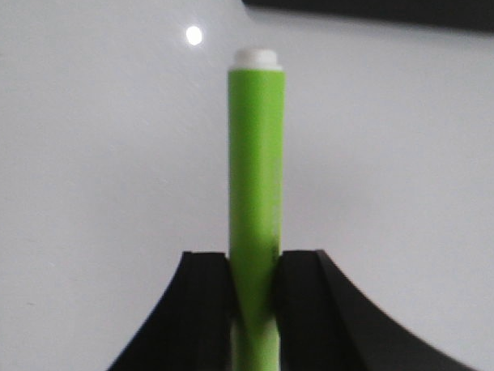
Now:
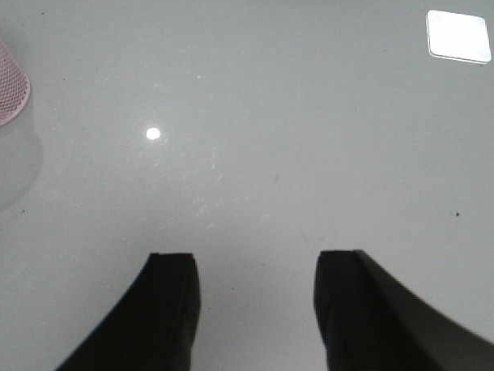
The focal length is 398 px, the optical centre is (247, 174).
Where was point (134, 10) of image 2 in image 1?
[112, 144]
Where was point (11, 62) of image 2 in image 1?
out of view
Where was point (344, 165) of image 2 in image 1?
out of view
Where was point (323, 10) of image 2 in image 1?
[452, 115]
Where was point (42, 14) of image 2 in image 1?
out of view
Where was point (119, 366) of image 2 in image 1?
on the gripper
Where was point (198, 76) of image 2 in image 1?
hidden
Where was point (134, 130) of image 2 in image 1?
out of view
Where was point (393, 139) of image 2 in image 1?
out of view
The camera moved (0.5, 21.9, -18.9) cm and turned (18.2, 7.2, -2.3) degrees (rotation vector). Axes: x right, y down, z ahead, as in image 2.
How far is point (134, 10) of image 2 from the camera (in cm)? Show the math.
In image 1: (112, 144)
Lens distortion: small
Corrected for the turn = (112, 144) rotated by (-18.2, -7.2, 2.3) degrees = (47, 267)
Shift in y = 267 − 10 = 257 px
Pixels from centre = 267 − 174 = 93 px
Depth = (focal length × move down − pixels from centre × move ahead) ÷ shift = (398 × 21.9 − 93 × (-18.9)) ÷ 257 = (8716.2 − (-1757.7)) ÷ 257 = 10473.9 ÷ 257 = 40.8 cm
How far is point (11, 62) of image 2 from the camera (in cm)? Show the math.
In image 1: out of view, so can't triangulate
Depth by eye ≈ 33.5 cm
